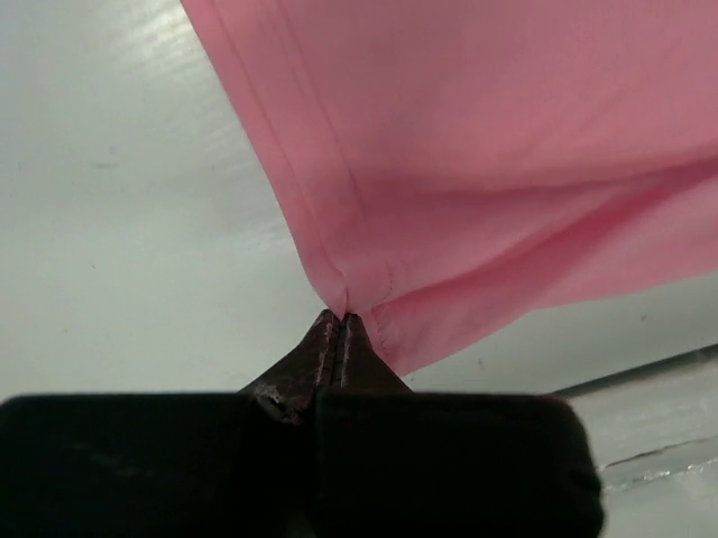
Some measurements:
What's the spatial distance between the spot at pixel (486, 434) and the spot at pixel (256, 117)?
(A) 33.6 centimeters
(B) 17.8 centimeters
B
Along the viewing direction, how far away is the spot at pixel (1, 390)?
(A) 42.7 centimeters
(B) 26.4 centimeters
B
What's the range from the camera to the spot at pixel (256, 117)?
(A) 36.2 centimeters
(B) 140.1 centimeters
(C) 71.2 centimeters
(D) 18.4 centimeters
D
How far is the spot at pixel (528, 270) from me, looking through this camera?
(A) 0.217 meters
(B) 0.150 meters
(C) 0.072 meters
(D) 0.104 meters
A
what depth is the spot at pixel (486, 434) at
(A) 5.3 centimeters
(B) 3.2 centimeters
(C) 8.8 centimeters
B
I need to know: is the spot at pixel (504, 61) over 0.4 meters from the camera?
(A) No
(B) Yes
A
